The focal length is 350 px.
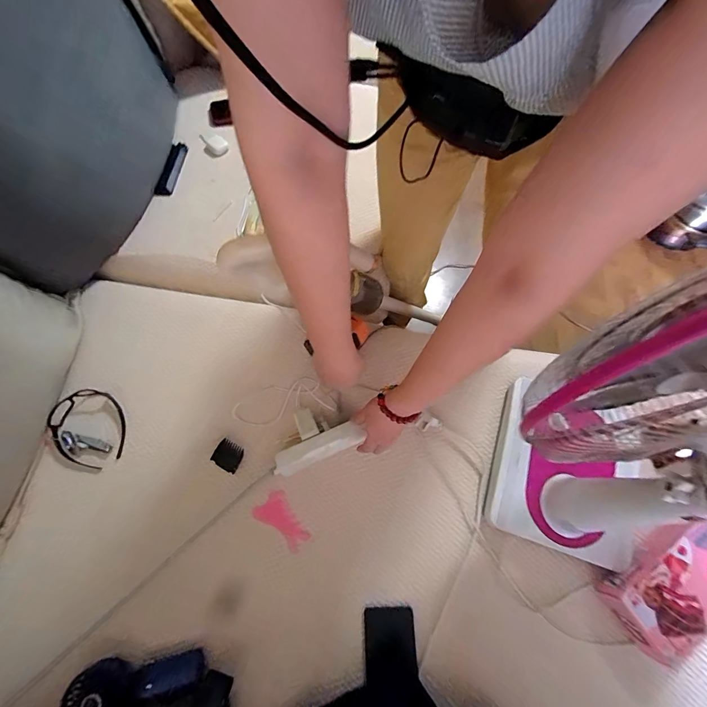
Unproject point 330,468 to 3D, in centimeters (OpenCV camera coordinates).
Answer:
(-4.3, 21.3, 65.5)

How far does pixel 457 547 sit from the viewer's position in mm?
595

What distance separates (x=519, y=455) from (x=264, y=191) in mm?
575

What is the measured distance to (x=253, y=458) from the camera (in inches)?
24.94

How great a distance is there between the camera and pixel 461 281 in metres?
1.298

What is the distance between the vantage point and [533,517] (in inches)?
22.88

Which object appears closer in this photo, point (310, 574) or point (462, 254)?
point (310, 574)

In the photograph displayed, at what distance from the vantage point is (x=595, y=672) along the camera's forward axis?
1.876 ft

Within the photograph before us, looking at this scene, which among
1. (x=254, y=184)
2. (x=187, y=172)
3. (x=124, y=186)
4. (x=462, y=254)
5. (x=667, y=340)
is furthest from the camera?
(x=462, y=254)

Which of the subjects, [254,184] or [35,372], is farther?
[35,372]

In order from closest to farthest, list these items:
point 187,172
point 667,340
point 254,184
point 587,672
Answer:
point 667,340, point 254,184, point 587,672, point 187,172

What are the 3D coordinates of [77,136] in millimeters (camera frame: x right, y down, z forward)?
(-551, -434, 706)

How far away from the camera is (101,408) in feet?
2.175

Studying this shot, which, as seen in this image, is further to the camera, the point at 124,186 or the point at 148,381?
the point at 124,186

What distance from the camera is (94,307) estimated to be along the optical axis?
0.746m

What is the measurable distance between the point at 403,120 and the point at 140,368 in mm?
654

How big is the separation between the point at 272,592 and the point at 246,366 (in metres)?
0.392

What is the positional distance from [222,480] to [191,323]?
1.130ft

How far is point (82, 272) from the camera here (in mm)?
746

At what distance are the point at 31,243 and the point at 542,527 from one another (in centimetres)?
103.3

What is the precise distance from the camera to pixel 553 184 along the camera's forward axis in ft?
0.861

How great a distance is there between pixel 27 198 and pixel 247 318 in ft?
1.404

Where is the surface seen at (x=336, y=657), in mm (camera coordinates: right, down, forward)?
(-26, 463, 538)
